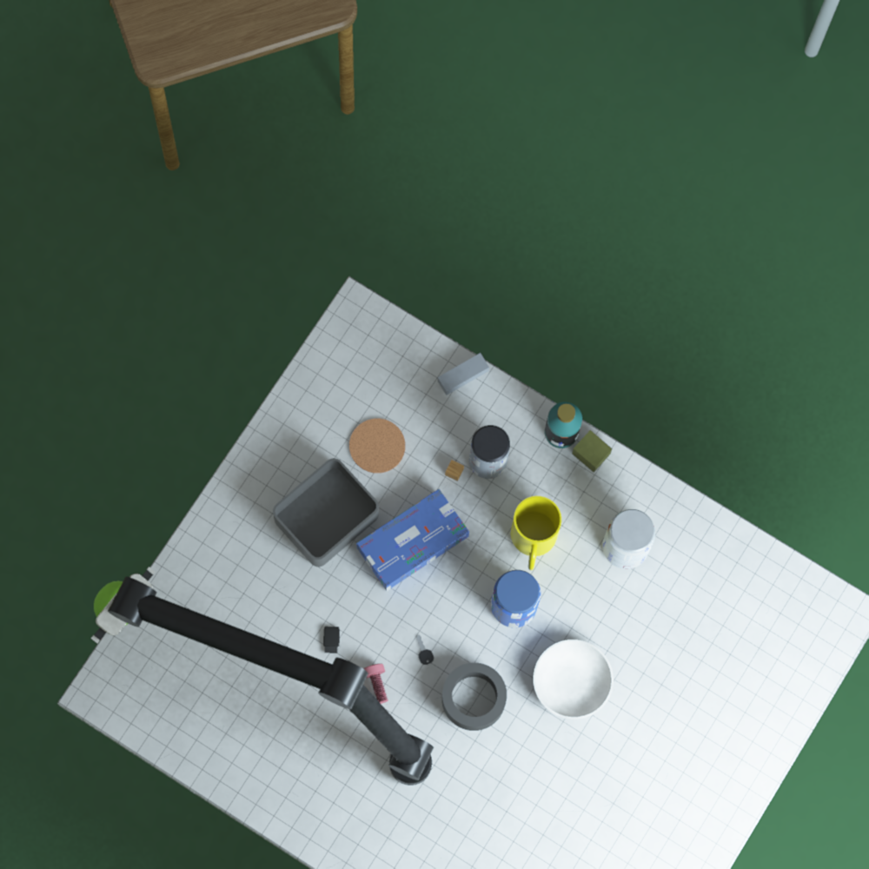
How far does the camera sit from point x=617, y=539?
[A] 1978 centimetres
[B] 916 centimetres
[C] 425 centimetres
C
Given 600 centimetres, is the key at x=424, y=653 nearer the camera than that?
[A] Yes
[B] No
A
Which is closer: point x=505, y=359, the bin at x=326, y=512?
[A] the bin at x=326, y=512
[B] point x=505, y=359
A
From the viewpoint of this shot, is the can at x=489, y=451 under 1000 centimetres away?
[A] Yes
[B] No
A
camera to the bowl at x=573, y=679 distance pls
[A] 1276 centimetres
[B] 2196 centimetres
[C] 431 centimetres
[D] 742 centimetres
C
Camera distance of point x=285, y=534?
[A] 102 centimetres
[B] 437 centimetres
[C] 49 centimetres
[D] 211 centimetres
B
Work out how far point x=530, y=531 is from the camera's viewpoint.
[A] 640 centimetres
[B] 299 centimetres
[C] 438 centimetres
C
